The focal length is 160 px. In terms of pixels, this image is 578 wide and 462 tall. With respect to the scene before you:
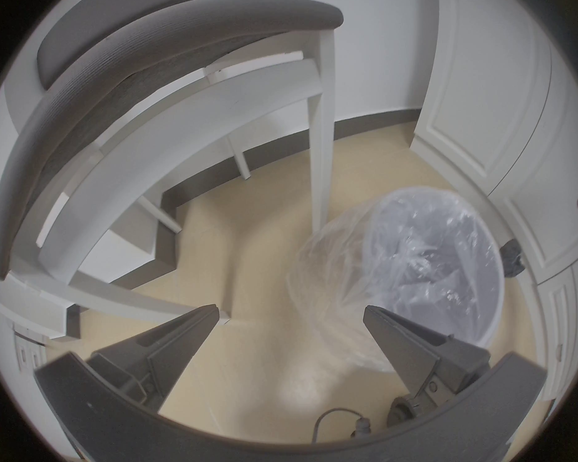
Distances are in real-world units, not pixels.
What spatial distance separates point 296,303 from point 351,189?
1.308ft

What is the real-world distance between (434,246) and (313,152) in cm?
23.9

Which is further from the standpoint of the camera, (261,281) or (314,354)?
(261,281)

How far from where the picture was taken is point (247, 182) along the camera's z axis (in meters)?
0.595

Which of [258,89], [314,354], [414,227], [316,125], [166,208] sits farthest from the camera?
[166,208]

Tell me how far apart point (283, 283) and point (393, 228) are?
28.1 centimetres

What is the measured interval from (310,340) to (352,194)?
1.445 feet

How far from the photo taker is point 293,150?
63.7cm

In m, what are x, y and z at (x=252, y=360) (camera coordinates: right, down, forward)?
(-0.086, 0.301, 0.305)

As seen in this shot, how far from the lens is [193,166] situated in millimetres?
501

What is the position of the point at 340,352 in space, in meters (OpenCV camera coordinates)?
(0.114, 0.271, 0.294)

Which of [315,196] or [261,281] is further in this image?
[261,281]

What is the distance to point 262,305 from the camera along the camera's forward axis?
1.210 ft

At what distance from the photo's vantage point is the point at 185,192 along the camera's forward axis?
0.558m

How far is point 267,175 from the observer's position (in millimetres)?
601

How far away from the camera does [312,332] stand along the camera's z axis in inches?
12.78

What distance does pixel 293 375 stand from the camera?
0.920 feet

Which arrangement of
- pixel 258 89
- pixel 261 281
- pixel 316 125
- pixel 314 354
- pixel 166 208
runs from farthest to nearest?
pixel 166 208 > pixel 261 281 > pixel 314 354 > pixel 316 125 > pixel 258 89

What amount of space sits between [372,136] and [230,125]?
32.18 inches

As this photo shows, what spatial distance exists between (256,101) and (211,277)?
1.441 ft

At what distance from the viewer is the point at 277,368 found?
0.956 feet

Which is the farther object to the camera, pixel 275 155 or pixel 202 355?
pixel 275 155

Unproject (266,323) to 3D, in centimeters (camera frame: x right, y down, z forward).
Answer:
(-5.2, 21.9, 34.6)
